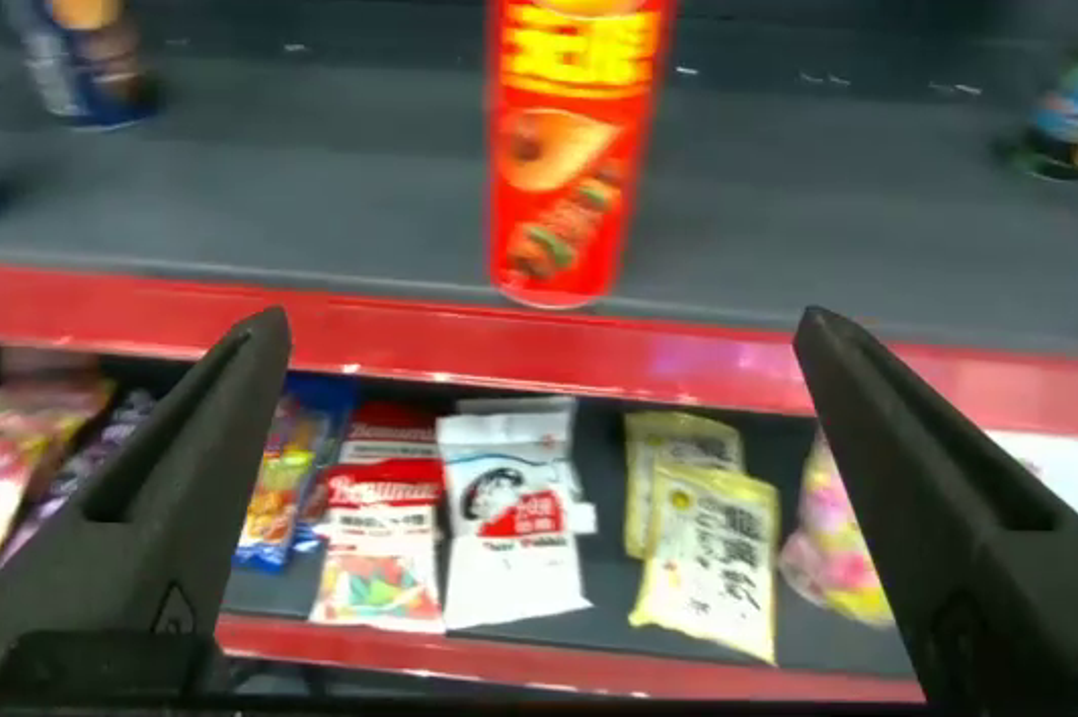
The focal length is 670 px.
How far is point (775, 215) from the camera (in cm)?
39.9
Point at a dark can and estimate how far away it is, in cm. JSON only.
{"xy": [96, 86], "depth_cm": 43.5}
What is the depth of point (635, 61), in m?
0.24
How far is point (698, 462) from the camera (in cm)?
74.1
